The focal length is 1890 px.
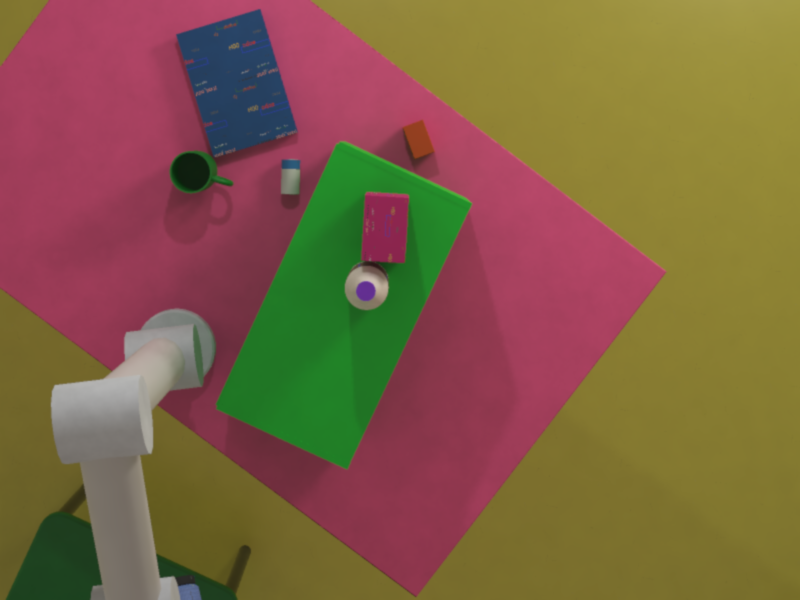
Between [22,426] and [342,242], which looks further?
[22,426]

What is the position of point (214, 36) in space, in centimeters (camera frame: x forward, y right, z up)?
(332.8, -32.6, 46.4)

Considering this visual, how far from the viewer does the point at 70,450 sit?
98.59 inches

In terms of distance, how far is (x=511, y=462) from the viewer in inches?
134.54

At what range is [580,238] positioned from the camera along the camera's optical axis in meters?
3.383

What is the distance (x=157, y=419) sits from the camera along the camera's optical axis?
429.9cm

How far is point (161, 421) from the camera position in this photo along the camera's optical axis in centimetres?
429.9

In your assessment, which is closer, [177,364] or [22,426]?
[177,364]

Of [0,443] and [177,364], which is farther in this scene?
[0,443]

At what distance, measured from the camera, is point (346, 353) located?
308.3 centimetres

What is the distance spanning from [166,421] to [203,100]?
116.4 cm

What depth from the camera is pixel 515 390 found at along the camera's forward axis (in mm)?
3406

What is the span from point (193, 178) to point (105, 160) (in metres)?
0.160

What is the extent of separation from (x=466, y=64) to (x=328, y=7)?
1.094ft

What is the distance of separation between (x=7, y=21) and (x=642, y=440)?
5.620 feet

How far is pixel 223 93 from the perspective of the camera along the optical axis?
3.336m

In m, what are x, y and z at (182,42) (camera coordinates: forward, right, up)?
(3.329, -0.383, 0.453)
